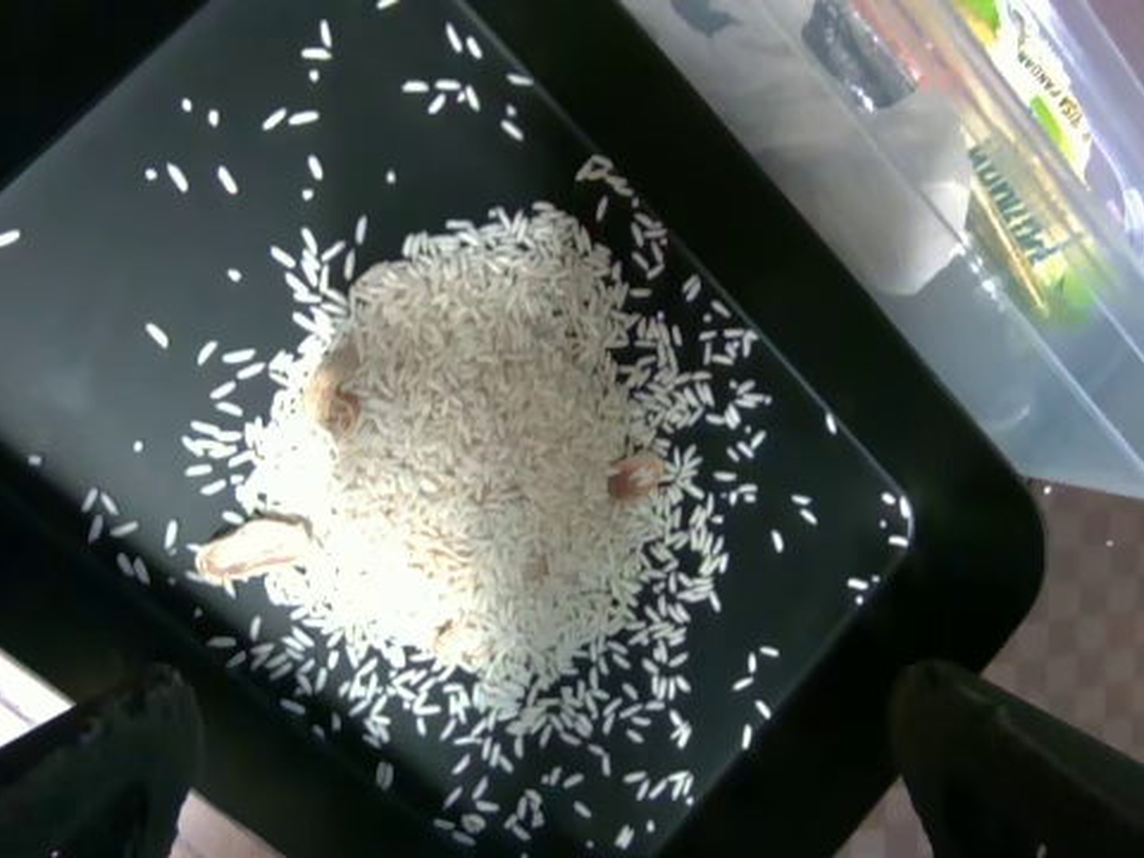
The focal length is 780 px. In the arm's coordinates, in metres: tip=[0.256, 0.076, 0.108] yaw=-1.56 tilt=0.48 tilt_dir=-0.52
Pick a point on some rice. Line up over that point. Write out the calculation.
Rice: at (489, 454)
Spot straight below the gripper: (424, 536)
Offset right in the image ~ 0.017 m
Offset up in the image ~ 0.022 m
Image right, in the arm's axes = (cos(yaw), sin(yaw)) = (cos(-1.56), sin(-1.56)) = (0.011, -1.000)
Image up, in the arm's axes = (-sin(yaw), cos(yaw)) = (1.000, 0.011)
Move = offset right * image right + offset up * image up = 0.017 * (0.011, -1.000) + 0.022 * (1.000, 0.011) = (0.022, -0.017) m
New position = tip + move = (0.256, 0.076) + (0.022, -0.017) = (0.278, 0.059) m
Length of the move = sqrt(0.022**2 + (-0.017)**2) = 0.028 m
Lined up before moving (within 0.02 m)? 0.028 >= 0.02, so no
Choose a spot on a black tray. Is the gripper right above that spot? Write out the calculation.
Black tray: at (60, 313)
Spot straight below the gripper: (424, 536)
Offset right in the image ~ -0.087 m
Offset up in the image ~ 0.056 m
Image right, in the arm's axes = (cos(yaw), sin(yaw)) = (cos(-1.56), sin(-1.56)) = (0.011, -1.000)
Image up, in the arm's axes = (-sin(yaw), cos(yaw)) = (1.000, 0.011)
Move = offset right * image right + offset up * image up = -0.087 * (0.011, -1.000) + 0.056 * (1.000, 0.011) = (0.055, 0.088) m
New position = tip + move = (0.256, 0.076) + (0.055, 0.088) = (0.311, 0.164) m
Length of the move = sqrt(0.055**2 + 0.088**2) = 0.104 m
Lined up (within 0.02 m)? 0.104 >= 0.02, so no
